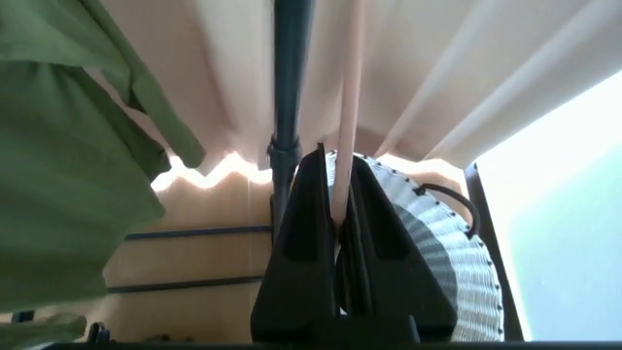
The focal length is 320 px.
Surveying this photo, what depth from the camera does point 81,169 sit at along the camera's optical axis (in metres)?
0.385

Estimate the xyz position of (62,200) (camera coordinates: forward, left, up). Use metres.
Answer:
(0.388, 0.308, -0.032)

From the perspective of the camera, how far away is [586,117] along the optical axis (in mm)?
732

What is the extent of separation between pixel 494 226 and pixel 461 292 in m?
0.415

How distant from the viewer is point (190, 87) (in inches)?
23.26

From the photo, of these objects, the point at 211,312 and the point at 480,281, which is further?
the point at 211,312

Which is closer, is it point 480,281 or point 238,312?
point 480,281

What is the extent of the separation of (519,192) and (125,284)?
1186 mm

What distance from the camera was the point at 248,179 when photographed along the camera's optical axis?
3.384 feet

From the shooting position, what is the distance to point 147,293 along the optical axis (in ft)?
2.953

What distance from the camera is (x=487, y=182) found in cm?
105.7

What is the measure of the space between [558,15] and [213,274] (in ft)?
3.300

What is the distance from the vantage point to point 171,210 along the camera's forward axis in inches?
38.10

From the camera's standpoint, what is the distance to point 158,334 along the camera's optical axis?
34.29 inches

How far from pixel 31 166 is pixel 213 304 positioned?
707 millimetres

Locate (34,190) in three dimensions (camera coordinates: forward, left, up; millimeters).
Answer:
(346, 307, -17)

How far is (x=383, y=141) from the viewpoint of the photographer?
99.9cm

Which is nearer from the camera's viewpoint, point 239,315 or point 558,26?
point 558,26

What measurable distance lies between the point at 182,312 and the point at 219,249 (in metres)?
0.201

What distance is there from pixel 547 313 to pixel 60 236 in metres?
1.094

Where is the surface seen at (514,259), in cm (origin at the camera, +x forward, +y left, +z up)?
(92.8, -61.6, -25.1)
